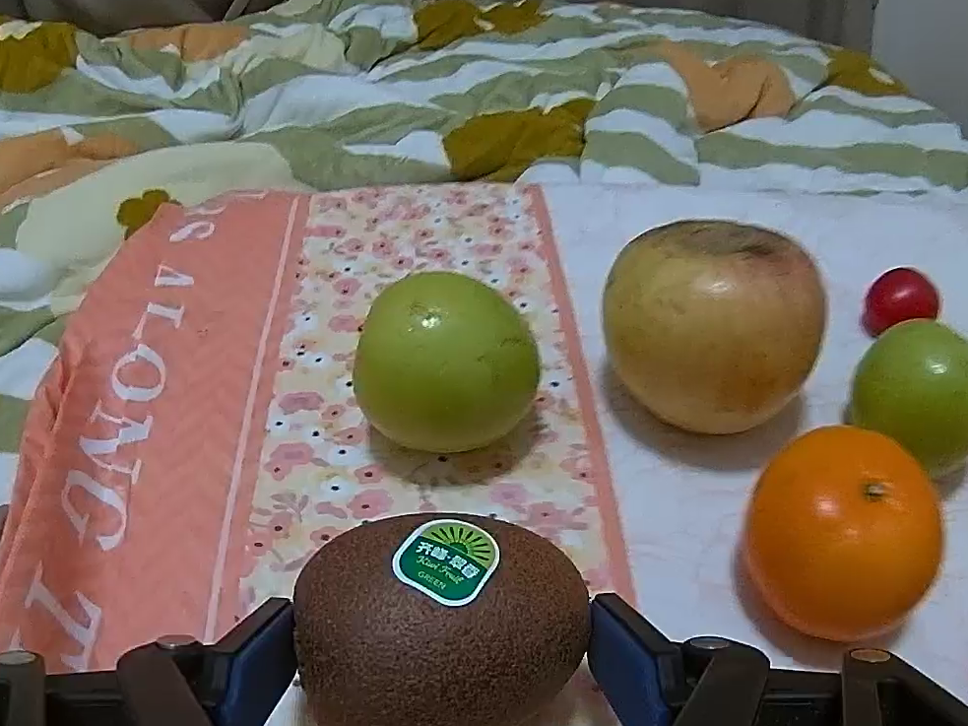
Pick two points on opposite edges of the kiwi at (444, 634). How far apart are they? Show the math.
Actual span ≈ 5.7 cm
Endpoints: (297, 644), (588, 625)
Span in pixels = √((588 − 297)² + (644 − 625)²) = 292 px
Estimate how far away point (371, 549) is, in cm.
14.0
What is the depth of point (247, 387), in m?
0.251
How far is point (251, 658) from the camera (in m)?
0.116
